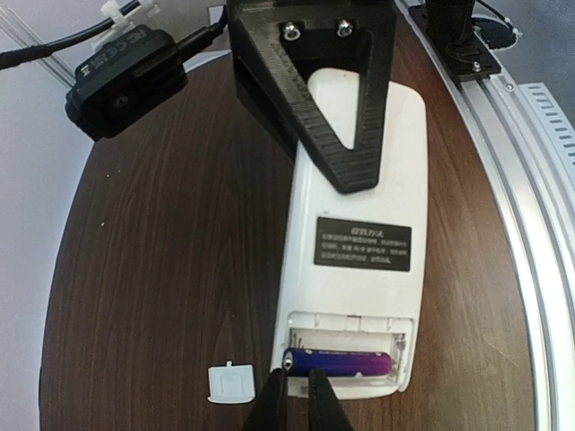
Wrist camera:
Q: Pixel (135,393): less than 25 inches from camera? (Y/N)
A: Y.
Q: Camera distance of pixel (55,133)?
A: 20.3 inches.
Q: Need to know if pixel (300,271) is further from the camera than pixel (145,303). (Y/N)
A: N.
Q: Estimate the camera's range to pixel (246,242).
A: 12.3 inches.
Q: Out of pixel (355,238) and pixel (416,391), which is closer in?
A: Pixel (355,238).
